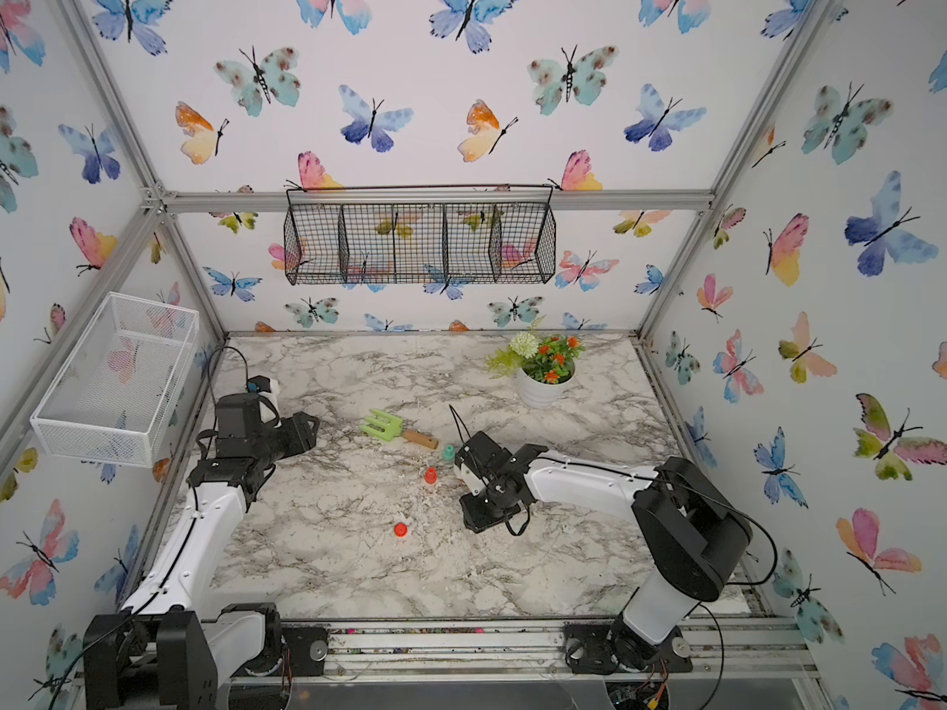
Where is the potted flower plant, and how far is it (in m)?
(542, 365), 0.993 m
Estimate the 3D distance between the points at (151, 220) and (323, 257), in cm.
36.0
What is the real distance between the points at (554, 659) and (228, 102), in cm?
114.2
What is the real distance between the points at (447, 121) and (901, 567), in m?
0.988
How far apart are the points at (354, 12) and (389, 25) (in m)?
0.058
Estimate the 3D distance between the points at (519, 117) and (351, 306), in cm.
59.6
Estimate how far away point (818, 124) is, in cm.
73.3
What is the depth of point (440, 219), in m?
0.954
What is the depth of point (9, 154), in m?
0.645
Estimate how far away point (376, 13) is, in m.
0.730
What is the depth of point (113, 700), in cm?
39.3
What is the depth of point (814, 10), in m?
0.710
